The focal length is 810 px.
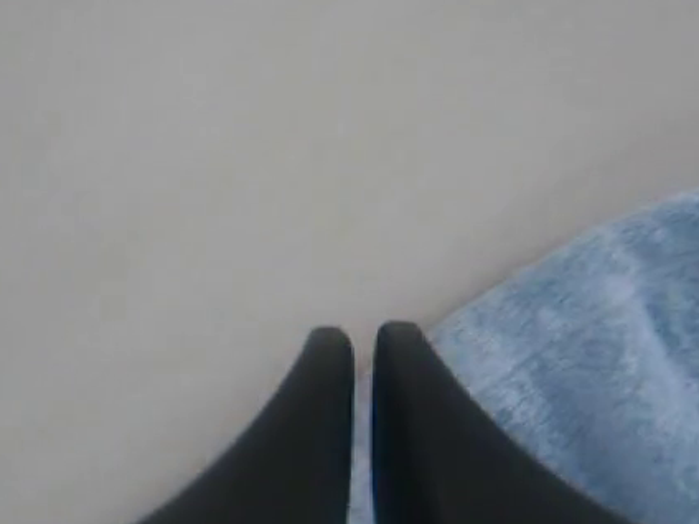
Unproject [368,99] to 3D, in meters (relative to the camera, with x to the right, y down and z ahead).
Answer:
(0.006, -0.050, 0.246)

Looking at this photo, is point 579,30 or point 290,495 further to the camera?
point 579,30

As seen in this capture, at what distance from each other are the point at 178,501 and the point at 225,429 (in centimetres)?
20.0

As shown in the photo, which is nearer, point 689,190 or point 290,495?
point 290,495

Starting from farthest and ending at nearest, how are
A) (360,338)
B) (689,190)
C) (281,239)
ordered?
(281,239)
(689,190)
(360,338)

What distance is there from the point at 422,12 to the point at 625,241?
8.9 cm

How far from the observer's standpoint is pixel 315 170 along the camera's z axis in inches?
9.93

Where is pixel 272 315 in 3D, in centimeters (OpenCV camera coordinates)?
(-2.4, 1.7, 26.0)

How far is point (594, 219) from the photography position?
22.8 cm

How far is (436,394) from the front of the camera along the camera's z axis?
0.094 meters

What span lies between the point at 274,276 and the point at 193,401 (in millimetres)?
50

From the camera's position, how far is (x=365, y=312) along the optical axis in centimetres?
25.0

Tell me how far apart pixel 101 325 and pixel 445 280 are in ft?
0.393

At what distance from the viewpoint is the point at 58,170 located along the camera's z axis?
280 mm

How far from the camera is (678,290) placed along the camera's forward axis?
223 mm

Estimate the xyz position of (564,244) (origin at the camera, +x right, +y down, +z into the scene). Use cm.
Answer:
(6.1, -0.5, 23.1)

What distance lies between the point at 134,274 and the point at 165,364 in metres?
0.032

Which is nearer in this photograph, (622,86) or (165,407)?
(622,86)

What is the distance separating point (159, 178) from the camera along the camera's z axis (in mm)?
269

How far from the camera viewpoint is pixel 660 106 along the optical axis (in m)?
0.221

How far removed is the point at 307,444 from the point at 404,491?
0.035 ft

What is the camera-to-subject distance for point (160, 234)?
0.887ft

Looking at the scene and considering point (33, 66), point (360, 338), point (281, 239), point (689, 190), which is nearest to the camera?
point (360, 338)
